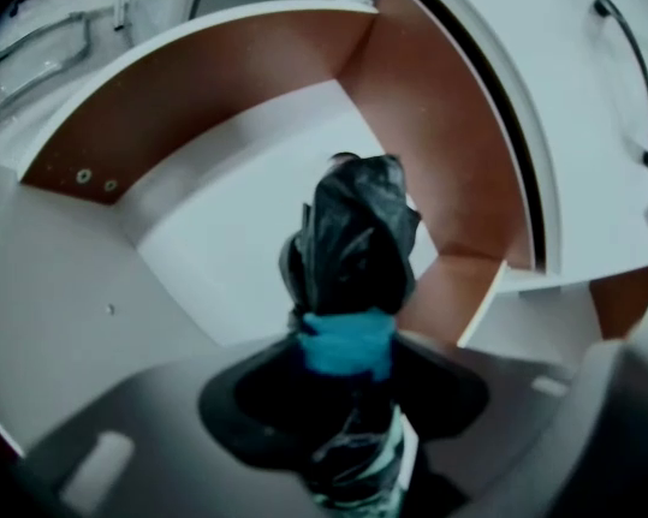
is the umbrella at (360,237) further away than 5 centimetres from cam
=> yes
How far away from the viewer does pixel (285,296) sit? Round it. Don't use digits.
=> eighteen centimetres
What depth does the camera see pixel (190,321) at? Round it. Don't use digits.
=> sixteen centimetres
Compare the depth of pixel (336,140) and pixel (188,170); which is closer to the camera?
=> pixel (188,170)
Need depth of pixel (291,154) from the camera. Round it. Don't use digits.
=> sixteen centimetres
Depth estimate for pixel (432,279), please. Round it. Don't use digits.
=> twenty centimetres
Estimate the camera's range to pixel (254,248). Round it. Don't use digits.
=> sixteen centimetres
